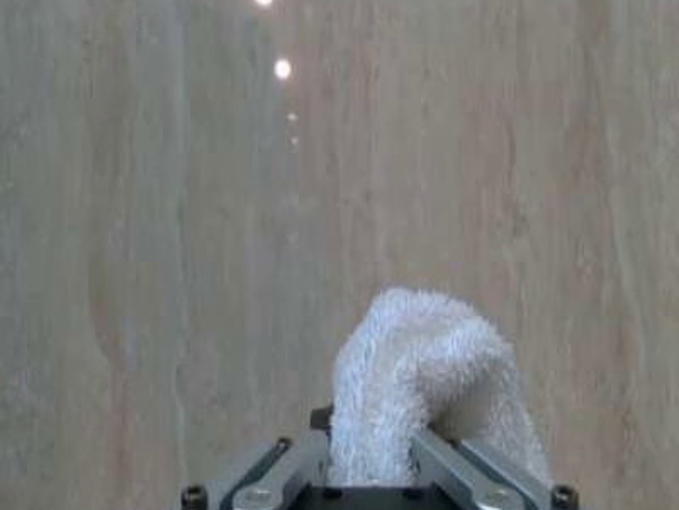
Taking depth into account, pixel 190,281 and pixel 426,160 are 154 mm apart.
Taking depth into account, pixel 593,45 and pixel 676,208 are 90 mm apart.
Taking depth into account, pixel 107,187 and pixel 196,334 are 88 mm apart.
